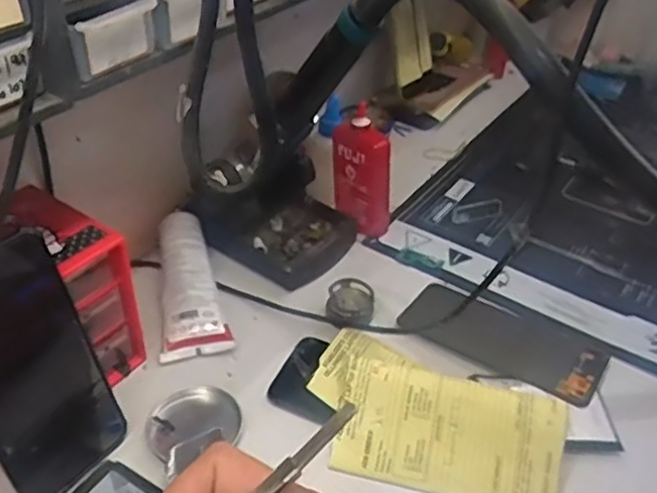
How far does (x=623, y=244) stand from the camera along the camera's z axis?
635 mm

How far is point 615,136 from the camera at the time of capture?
34.7cm

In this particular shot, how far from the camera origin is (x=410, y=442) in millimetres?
450

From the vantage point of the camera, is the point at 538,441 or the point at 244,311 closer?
the point at 538,441

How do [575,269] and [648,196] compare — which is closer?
[648,196]

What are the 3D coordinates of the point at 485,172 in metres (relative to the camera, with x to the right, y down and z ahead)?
(0.174, -0.082, 0.751)

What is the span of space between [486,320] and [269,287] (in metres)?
0.19

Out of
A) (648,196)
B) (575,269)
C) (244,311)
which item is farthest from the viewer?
(575,269)

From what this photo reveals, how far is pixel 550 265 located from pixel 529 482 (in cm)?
23.6

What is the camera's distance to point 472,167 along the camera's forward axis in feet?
2.47

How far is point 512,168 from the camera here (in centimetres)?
74.5

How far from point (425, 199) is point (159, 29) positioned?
394 millimetres

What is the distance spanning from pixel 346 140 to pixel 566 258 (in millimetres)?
230

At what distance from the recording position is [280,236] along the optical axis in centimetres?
61.8

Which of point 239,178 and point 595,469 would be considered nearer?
point 595,469

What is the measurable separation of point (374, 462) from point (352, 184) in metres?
0.27

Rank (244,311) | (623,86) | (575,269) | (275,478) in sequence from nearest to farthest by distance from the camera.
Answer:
1. (275,478)
2. (244,311)
3. (575,269)
4. (623,86)

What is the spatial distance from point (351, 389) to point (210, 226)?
21.2cm

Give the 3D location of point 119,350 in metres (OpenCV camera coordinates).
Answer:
(-0.153, 0.076, 0.498)

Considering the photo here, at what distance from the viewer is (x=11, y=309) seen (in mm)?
376

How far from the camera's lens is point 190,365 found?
0.51 meters

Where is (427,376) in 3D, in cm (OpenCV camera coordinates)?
(6.7, 8.8, 46.3)

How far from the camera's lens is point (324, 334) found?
1.749 ft
